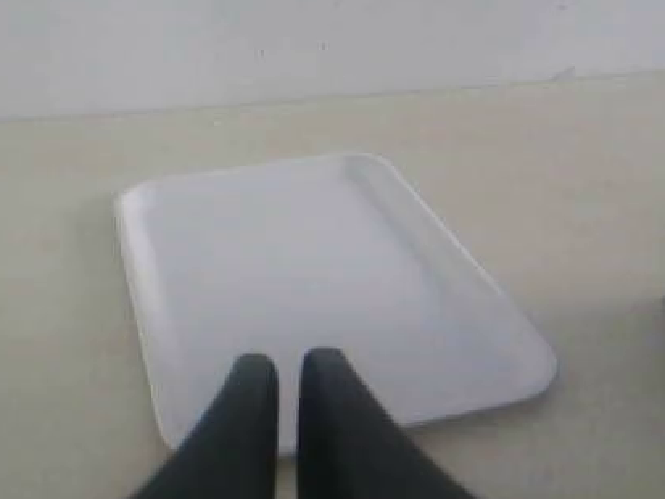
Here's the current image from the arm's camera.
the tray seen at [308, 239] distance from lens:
19.8 inches
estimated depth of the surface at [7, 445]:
14.3 inches
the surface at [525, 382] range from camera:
15.5 inches
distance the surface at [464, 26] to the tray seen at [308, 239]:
11.4 inches
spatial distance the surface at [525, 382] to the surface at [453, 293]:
2.9 inches
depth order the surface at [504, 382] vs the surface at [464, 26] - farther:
The surface at [464, 26]
